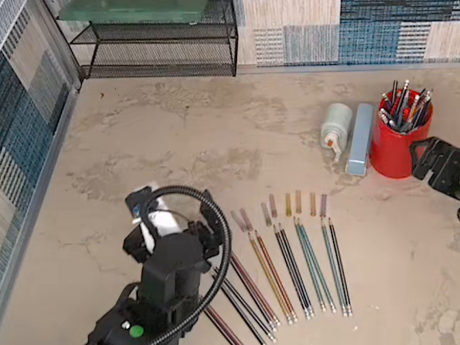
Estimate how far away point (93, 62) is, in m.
1.14
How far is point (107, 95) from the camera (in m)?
1.19
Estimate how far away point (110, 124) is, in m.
1.14
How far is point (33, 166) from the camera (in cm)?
109.2
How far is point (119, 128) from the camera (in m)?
1.14
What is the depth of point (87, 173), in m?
1.06
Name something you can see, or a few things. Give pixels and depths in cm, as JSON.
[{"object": "yellow striped pencil", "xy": [289, 317], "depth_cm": 86.2}, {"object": "dark navy striped pencil", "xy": [308, 313], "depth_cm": 87.0}]
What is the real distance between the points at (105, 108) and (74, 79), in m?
0.14
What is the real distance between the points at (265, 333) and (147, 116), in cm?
55.5
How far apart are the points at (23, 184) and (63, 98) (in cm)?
26.1
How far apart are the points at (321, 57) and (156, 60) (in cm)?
39.7
